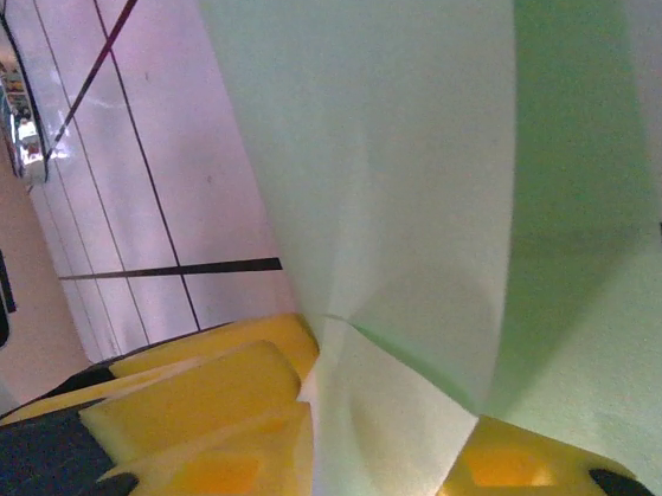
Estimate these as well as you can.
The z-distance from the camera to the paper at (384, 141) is 3.6 in.
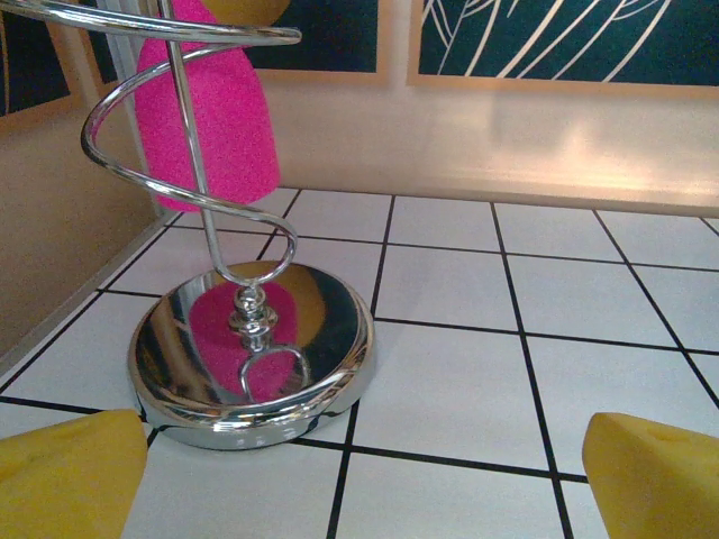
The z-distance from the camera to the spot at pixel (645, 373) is 10.4 in.
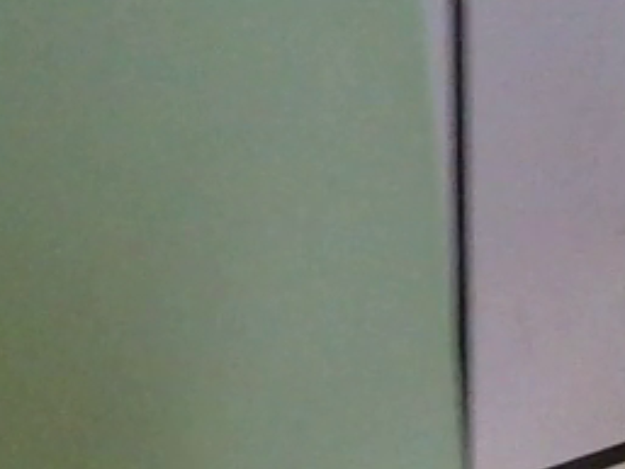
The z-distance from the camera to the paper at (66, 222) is 4.0 in.
